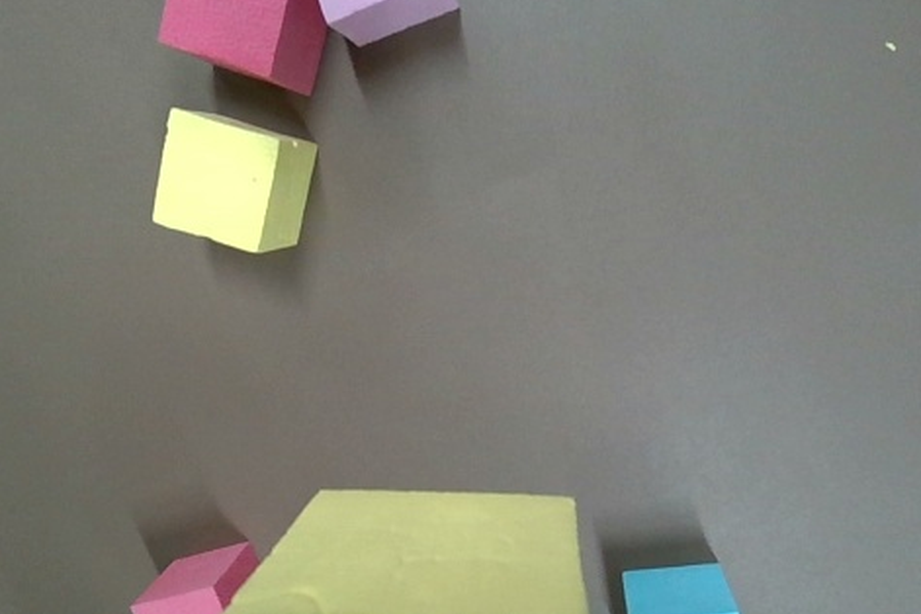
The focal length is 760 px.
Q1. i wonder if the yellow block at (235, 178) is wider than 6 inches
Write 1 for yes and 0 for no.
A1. 0

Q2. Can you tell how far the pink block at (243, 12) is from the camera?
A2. Looks like 14.3 inches.

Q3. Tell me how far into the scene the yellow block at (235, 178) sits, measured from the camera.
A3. The depth is 15.0 inches.

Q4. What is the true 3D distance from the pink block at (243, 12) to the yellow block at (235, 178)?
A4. It's about 3.1 inches.

